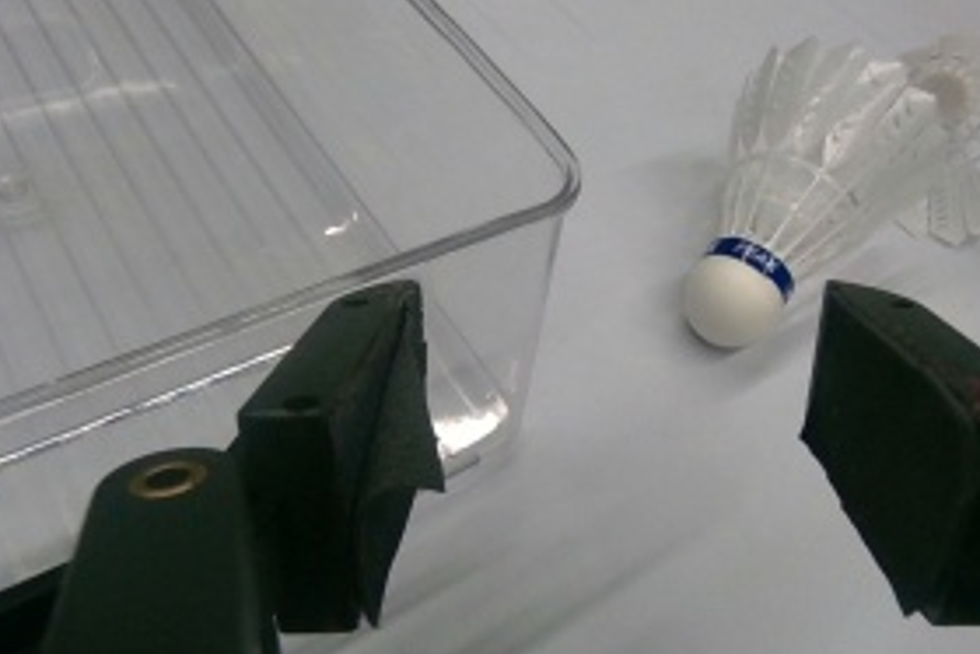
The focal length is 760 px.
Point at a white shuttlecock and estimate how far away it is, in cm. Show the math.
Location: (834, 134)
Edge pixels: (737, 127), (845, 246)
Span in pixels = sqrt((845 - 737)**2 + (246 - 127)**2) = 161 px
Real span ~ 4.4 cm
Depth = focal length * real span / span in pixels = 760 * 4.4 / 161 = 20.8 cm
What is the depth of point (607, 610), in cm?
16.2
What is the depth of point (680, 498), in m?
0.181
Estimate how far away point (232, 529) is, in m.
0.067
